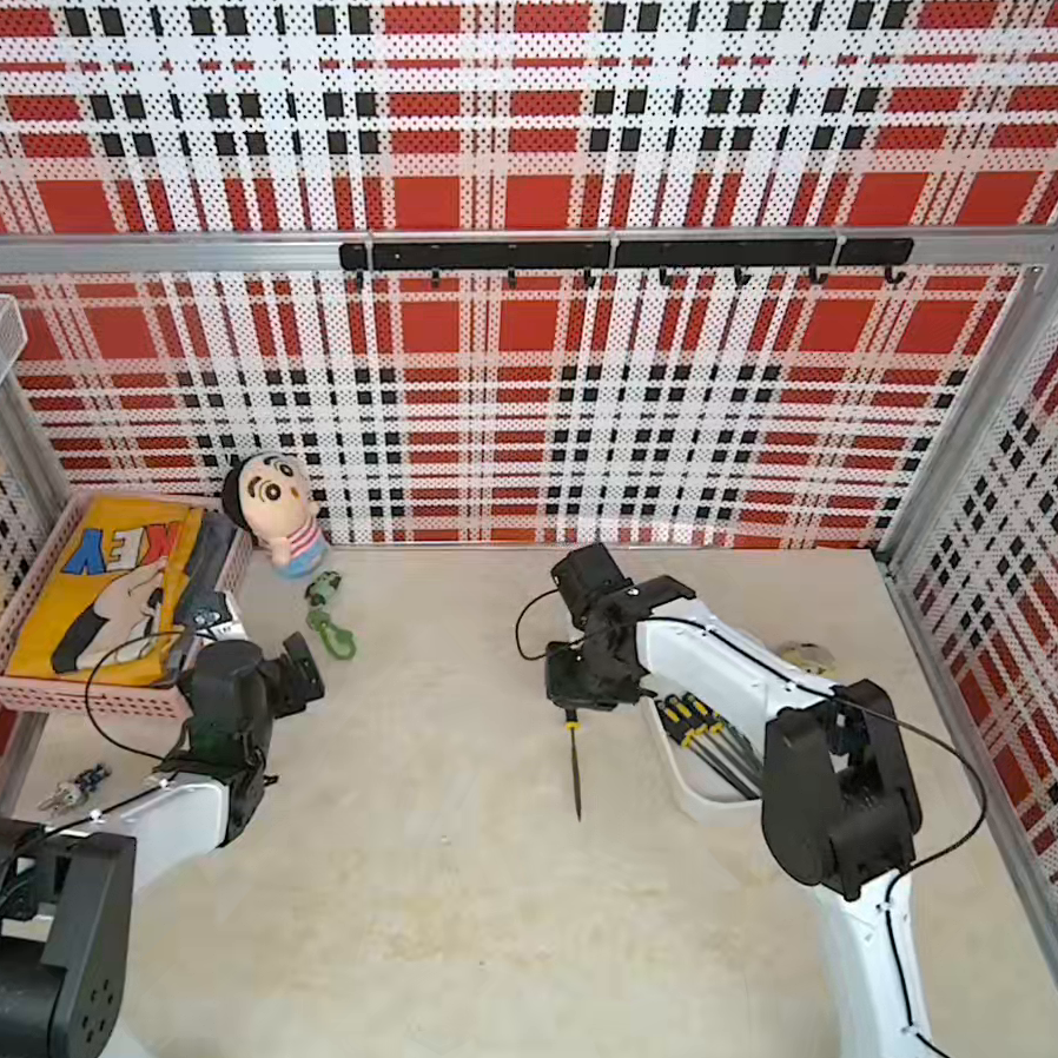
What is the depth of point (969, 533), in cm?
112.8
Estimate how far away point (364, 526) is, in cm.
127.6
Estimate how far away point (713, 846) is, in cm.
95.2
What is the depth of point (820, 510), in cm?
123.3
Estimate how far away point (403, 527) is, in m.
1.277
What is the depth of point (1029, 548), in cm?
101.0
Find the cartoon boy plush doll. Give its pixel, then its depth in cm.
(275, 497), 110.3 cm
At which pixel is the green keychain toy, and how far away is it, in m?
(341, 642), 1.140 m
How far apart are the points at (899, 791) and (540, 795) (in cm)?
45.3
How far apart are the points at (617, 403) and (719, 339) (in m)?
0.142
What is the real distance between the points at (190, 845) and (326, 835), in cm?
34.2
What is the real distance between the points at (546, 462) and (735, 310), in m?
0.310
